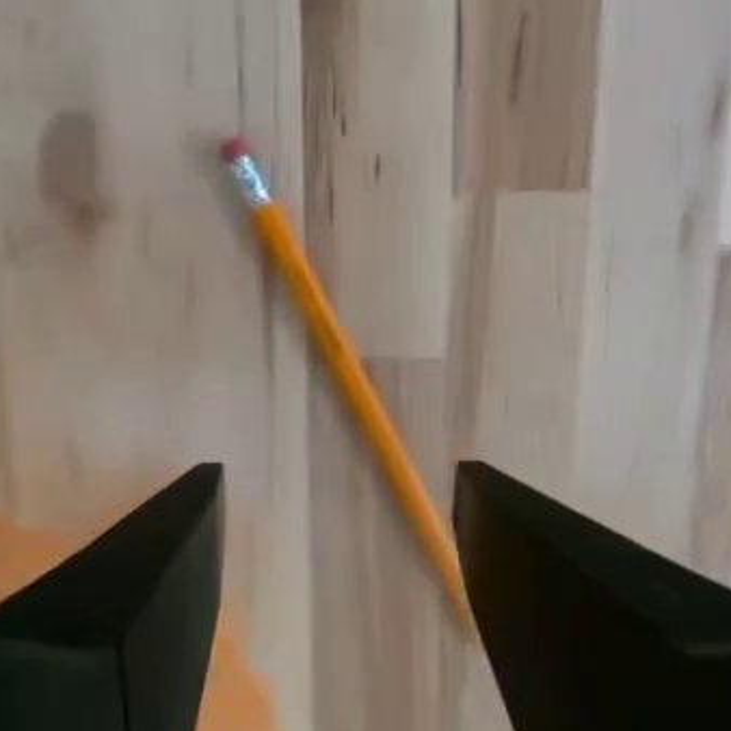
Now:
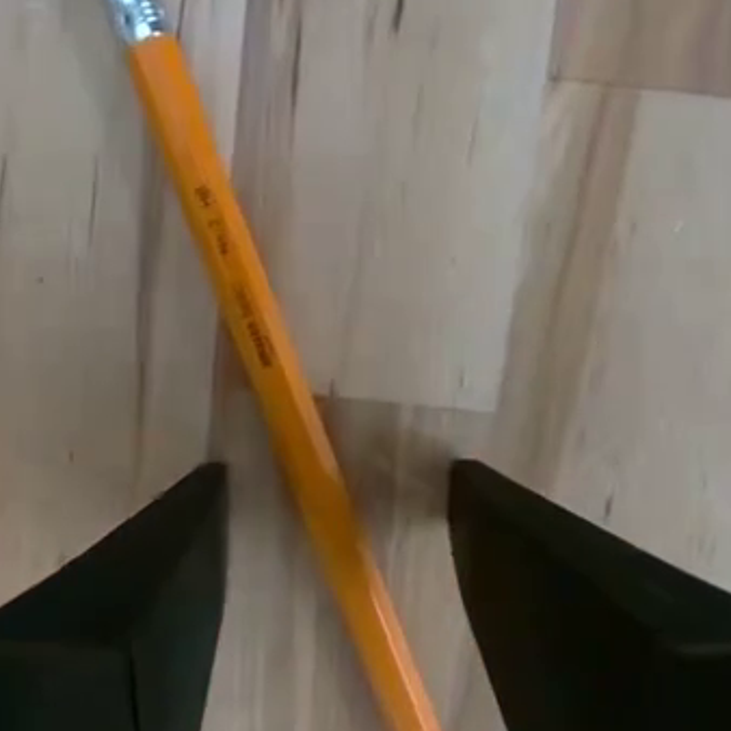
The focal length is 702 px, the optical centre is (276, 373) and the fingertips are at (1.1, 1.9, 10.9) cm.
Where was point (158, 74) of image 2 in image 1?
[272, 218]
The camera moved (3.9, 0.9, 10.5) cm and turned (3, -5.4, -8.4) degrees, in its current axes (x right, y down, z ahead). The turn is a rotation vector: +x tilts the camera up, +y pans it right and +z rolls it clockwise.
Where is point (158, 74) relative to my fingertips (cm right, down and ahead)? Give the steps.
Match in image 1: (272, 218)
Lens distortion: small
With the camera's turn undone = (272, 218) rotated by (-3, 5.4, 8.4) degrees = (358, 261)
Shift in x = 358 - 158 = 200 px
Pixels from centre = 358 - 276 = 82 px
Depth = (focal length * move right - pixels from centre * move ahead) / shift = (702 * 3.9 - 82 * 10.5) / 200 = (2737.8 - 861) / 200 = 1876.8 / 200 = 9.4 cm
Right of the camera = (x - centre x) * depth / focal length = (158 - 276) * 9.4 / 702 = -1.6 cm
Down from the camera = (y - centre y) * depth / focal length = (74 - 373) * 9.4 / 702 = -4.0 cm
Offset = (right, down, depth) - fingertips = (-1.6, -4.0, 9.4) - (1.1, 1.9, 10.9) = (-2.7, -5.9, -1.5) cm
Between the fingers? no
